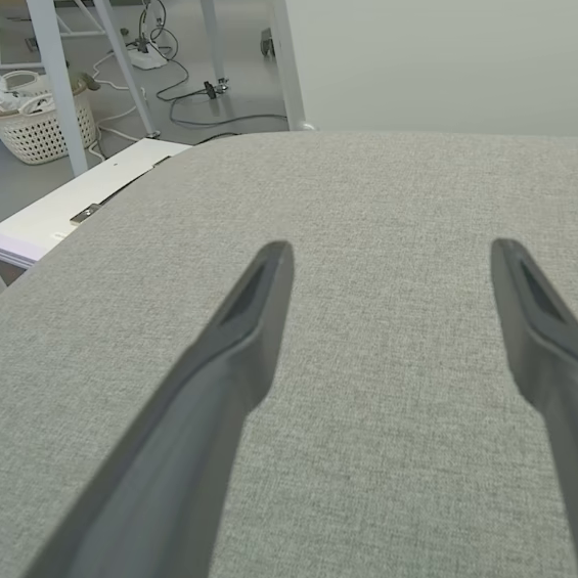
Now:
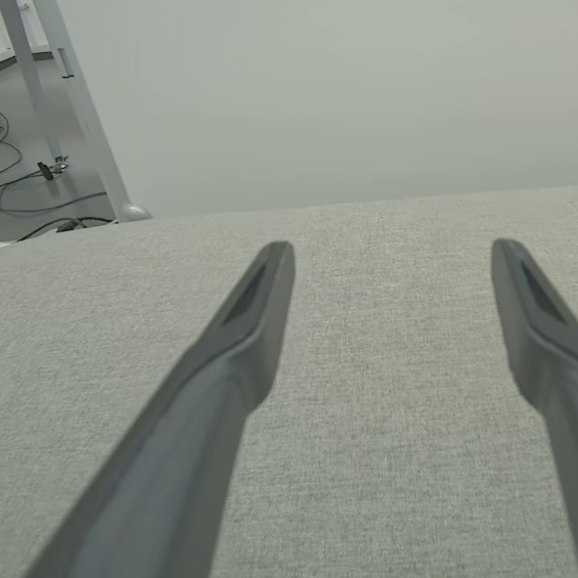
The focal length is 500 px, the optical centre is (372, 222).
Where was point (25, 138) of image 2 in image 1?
[192, 59]
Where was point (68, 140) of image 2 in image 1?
[231, 64]
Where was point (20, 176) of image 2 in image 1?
[188, 92]
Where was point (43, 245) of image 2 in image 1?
[259, 139]
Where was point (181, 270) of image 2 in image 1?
[392, 173]
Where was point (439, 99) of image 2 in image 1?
out of view
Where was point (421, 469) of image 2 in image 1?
out of view
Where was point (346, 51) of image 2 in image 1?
out of view
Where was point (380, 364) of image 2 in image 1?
out of view
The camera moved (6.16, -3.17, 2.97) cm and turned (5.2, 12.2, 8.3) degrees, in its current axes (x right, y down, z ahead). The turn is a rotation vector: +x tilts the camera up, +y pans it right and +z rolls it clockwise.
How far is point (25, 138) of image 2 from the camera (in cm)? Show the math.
In image 1: (192, 59)
Lens distortion: too large to triangulate
Depth ≈ 168.5 cm
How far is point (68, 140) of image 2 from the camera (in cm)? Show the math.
In image 1: (231, 64)
Lens distortion: small
Without the rotation = (231, 64) rotated by (-5.2, -12.2, -8.3) degrees = (92, 132)
Shift in x = 92 - 68 = 24 px
Pixels from centre = 92 - 372 = -280 px
Depth = (focal length * move right - pixels from centre * move ahead) / shift = (500 * 6.16 - (-280) * 2.97) / 24 = (3080 - (-831.6)) / 24 = 3911.6 / 24 = 163.0 cm
